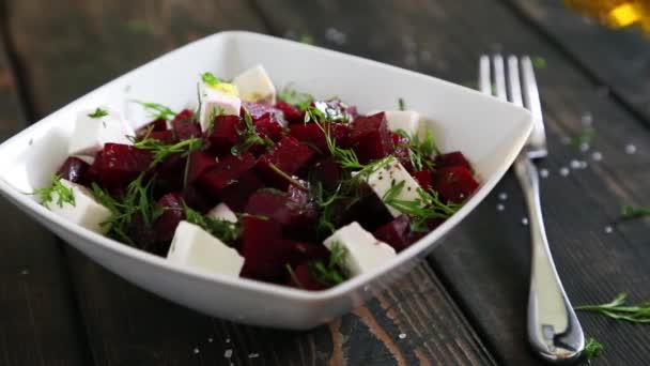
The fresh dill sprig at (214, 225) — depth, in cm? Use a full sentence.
Looking through the camera, the fresh dill sprig at (214, 225) is about 36.6 cm away.
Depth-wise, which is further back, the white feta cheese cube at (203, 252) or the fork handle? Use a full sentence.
Of the white feta cheese cube at (203, 252) and the fork handle, the one sitting further away is the fork handle.
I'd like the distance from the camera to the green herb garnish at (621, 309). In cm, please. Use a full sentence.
The distance from the camera to the green herb garnish at (621, 309) is 41.2 cm.
